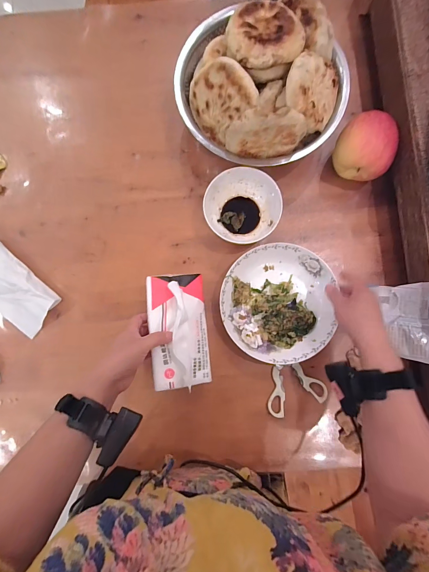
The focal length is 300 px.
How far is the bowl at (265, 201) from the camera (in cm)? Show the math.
Endpoints: (202, 205), (283, 205)
Actual span ~ 14.0 cm
Apparent span = 283 - 202 = 81 px
Distance from the camera = focal length * actual span / apparent span = 300 * 14.0 / 81 = 51.9 cm
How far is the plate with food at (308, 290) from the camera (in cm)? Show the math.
Endpoints: (279, 242), (279, 366)
Actual span ~ 21.1 cm
Apparent span = 366 - 242 = 124 px
Distance from the camera = focal length * actual span / apparent span = 300 * 21.1 / 124 = 51.0 cm
